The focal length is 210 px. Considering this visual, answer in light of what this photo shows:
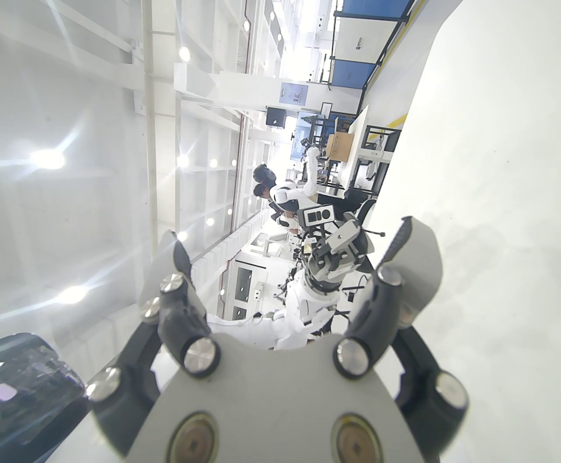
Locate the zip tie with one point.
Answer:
(373, 232)

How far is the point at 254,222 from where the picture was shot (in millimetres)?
6316

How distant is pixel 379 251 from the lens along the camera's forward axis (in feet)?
1.718

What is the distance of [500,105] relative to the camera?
0.791 feet

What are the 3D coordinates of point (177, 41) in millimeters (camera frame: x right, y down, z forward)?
(-1892, -3182, 3455)

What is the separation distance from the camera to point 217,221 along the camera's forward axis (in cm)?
561.4

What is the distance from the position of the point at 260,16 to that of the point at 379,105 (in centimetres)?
372.7

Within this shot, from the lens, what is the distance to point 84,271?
3.315 meters

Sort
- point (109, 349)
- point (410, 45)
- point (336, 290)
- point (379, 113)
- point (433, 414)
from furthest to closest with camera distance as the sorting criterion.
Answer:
1. point (109, 349)
2. point (379, 113)
3. point (410, 45)
4. point (336, 290)
5. point (433, 414)

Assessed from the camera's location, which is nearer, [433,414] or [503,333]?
[433,414]

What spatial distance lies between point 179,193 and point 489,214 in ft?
15.390

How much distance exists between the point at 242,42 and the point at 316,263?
6324 millimetres

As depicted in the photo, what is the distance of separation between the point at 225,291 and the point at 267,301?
4.352ft

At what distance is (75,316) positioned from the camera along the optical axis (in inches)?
129.93

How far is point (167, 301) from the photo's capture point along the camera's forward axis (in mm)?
76

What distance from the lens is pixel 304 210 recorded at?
361 millimetres

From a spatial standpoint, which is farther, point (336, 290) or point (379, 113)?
point (379, 113)

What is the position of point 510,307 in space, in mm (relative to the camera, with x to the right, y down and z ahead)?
(208, 79, 182)
